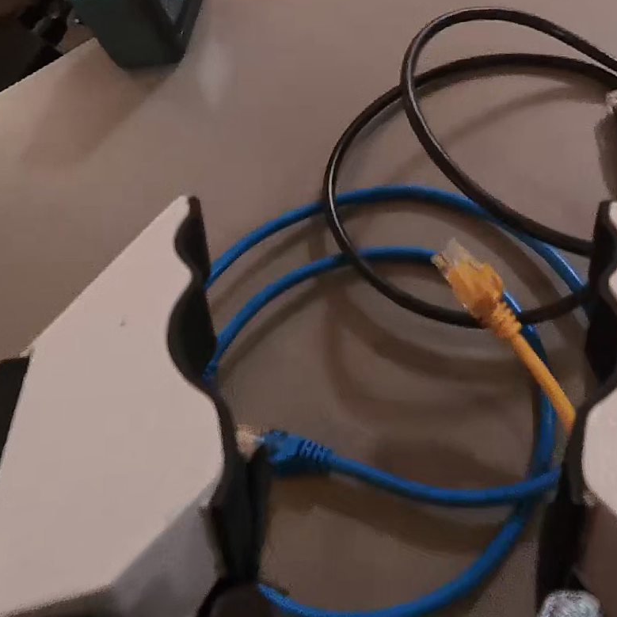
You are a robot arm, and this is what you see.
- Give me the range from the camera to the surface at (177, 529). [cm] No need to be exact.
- 7 cm
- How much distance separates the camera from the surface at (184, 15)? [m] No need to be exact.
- 0.40 m
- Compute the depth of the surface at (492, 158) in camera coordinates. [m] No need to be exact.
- 0.29 m
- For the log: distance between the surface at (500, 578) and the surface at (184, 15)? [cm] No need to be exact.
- 36 cm
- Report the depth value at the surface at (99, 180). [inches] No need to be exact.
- 15 in
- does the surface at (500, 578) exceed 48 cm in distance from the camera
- No
